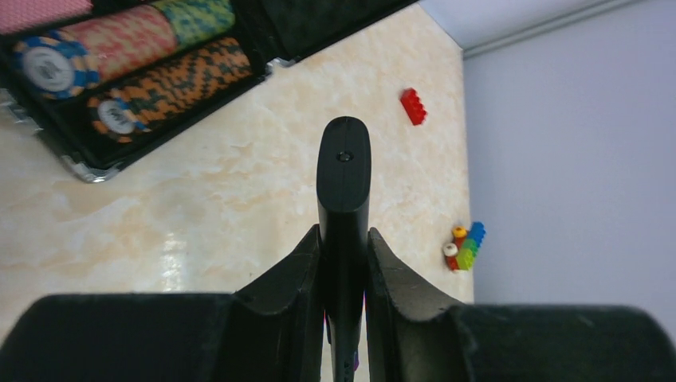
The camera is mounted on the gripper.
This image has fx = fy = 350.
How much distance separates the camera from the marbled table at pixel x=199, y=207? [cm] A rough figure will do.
33 cm
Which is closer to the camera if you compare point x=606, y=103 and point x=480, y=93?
point x=606, y=103
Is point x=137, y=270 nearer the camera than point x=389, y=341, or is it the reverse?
point x=389, y=341
